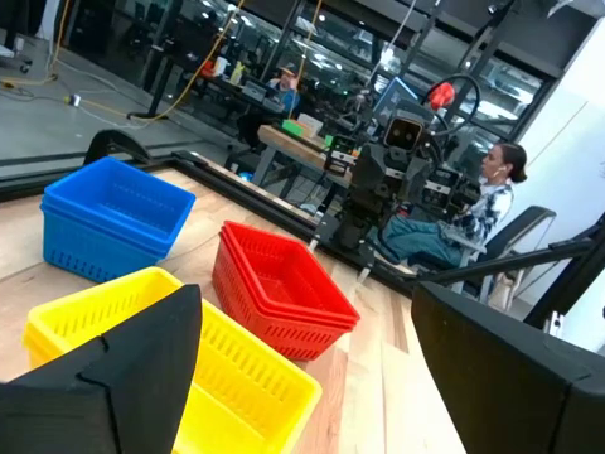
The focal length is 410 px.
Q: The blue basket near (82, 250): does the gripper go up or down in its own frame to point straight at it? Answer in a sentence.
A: To aim directly at the blue basket near (82, 250), the end effector must shift, in its own frame, down.
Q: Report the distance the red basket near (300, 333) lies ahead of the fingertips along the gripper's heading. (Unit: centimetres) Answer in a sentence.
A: Along the tool axis, the red basket near (300, 333) sits beyond the tool tip by 23.2 centimetres.
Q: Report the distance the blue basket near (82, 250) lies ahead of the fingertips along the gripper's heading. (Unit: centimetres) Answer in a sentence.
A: Along the tool axis, the blue basket near (82, 250) sits beyond the tool tip by 23.6 centimetres.
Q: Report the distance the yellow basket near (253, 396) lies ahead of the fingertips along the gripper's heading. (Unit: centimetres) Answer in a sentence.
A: Along the tool axis, the yellow basket near (253, 396) sits beyond the tool tip by 13.6 centimetres.
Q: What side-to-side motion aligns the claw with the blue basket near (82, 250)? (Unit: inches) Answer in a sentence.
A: Taken left-right from the claw, the blue basket near (82, 250) is located 7.0 inches left.
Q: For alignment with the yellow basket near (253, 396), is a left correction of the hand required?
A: Yes.
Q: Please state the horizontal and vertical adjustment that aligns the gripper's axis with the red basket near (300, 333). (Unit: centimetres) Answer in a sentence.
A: To line the gripper up with the red basket near (300, 333) in its own frame, it should move 1.8 centimetres right and 16.6 centimetres down.
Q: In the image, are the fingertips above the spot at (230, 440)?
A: Yes.
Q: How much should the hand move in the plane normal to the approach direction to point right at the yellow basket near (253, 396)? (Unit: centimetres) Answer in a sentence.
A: The alignment correction needed for the yellow basket near (253, 396) in the end effector's frame is 2.2 centimetres left and 15.5 centimetres down.
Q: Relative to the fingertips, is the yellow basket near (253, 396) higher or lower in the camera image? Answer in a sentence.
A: The yellow basket near (253, 396) is lower in the camera image.
